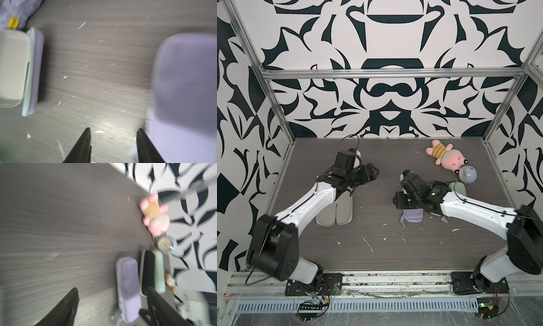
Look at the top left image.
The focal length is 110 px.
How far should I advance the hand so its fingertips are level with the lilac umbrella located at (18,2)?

22.1 cm.

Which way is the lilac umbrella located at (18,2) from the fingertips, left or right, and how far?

22.8 cm left.

